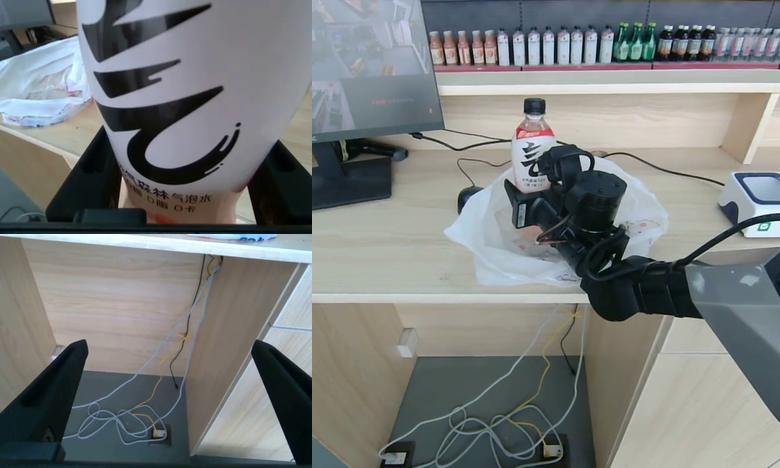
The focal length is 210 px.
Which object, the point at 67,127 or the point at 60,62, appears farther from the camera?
the point at 60,62

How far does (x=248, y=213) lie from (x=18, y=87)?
0.543 m

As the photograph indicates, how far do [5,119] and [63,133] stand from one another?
11.6cm

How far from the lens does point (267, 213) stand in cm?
8.0

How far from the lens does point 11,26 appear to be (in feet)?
2.331

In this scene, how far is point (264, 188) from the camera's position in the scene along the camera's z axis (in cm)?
8.3

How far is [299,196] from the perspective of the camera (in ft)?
0.228

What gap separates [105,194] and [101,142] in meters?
0.028

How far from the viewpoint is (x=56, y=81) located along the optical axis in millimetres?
536

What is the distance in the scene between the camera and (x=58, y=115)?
390 millimetres

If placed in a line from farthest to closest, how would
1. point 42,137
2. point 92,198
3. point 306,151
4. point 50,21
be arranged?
point 50,21 → point 42,137 → point 306,151 → point 92,198

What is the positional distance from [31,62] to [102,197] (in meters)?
0.525

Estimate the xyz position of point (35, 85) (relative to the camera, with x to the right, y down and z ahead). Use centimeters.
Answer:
(-28.6, -7.5, 51.6)

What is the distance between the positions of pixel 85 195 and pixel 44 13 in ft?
2.471

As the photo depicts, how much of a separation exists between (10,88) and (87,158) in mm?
527

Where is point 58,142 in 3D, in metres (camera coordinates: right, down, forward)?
(-0.171, 0.045, 0.380)

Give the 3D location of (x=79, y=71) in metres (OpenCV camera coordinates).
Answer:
(-0.167, -0.101, 0.474)

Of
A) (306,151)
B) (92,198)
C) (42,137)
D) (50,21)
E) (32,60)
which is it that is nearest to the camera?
(92,198)

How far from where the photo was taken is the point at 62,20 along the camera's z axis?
75.9 cm

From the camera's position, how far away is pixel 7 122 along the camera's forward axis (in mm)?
413

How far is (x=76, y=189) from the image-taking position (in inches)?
2.98

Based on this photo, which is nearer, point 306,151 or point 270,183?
point 270,183

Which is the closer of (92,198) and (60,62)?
(92,198)
